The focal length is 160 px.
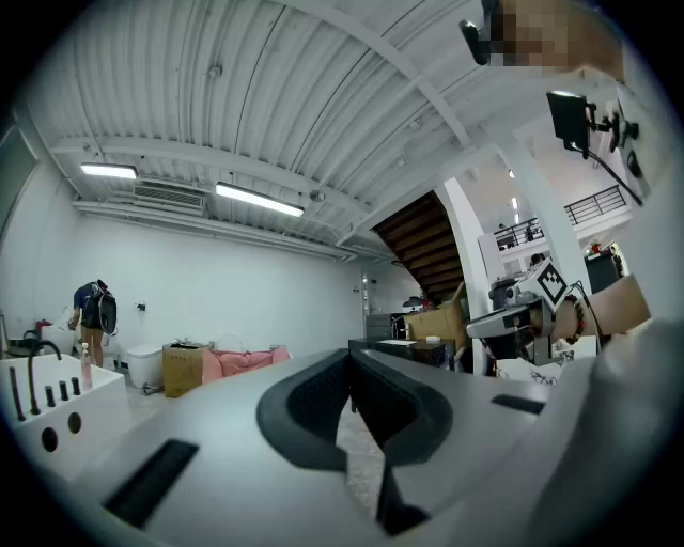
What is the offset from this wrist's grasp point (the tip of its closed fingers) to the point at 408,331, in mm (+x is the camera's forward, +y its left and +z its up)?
(1513, -670, -614)

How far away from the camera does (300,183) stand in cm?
191.8

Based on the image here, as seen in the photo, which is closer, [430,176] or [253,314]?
[430,176]

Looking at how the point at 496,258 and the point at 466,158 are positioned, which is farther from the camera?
the point at 496,258

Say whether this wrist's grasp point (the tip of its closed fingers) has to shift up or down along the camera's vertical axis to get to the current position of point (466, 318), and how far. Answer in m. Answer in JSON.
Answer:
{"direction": "down", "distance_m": 0.483}

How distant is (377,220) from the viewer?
2556 mm

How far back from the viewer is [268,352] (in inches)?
44.29

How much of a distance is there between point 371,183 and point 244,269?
264.4cm

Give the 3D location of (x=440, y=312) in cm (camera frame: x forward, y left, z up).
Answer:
(139.2, -90.7, -40.5)

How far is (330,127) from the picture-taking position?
53.32 inches

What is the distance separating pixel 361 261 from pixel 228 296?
3.277 m

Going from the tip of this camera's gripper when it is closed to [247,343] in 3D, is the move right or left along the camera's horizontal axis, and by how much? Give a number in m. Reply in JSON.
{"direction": "left", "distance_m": 1.716}

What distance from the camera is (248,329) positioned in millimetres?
2468

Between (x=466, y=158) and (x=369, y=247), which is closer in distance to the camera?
(x=466, y=158)

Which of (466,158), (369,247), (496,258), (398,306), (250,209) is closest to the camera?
(466,158)

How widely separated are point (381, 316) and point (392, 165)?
206.1 cm

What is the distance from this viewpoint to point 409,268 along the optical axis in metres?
3.289

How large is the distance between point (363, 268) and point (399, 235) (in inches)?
69.71

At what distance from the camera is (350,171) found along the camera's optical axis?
193.6 centimetres

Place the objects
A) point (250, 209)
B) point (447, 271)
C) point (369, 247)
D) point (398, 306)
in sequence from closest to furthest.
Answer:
point (250, 209)
point (447, 271)
point (369, 247)
point (398, 306)

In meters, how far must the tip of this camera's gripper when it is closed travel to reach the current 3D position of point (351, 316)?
3.783

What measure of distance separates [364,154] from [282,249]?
2421mm

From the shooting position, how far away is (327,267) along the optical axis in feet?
12.358

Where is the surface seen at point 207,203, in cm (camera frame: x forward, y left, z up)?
(211.2, 234.2, 113.6)

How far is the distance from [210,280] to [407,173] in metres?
3.545

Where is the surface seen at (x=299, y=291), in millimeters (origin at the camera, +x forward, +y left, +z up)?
(3218, 954, -426)

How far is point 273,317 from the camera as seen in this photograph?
9.080 ft
